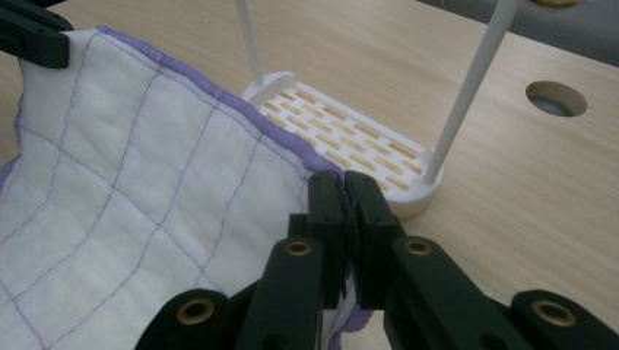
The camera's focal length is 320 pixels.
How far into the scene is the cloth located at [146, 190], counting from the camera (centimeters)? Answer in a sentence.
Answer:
The cloth located at [146, 190] lies at roughly 19.4cm from the camera.
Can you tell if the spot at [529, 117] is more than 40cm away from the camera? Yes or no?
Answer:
No.
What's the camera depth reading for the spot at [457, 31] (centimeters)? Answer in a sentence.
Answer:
The spot at [457, 31] sits 34.8cm from the camera.
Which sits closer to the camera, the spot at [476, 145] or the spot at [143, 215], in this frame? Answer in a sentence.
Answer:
Out of the spot at [476, 145] and the spot at [143, 215], closest to the camera is the spot at [143, 215].
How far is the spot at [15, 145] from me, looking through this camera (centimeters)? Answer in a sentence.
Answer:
The spot at [15, 145] appears at a camera distance of 26.7cm.
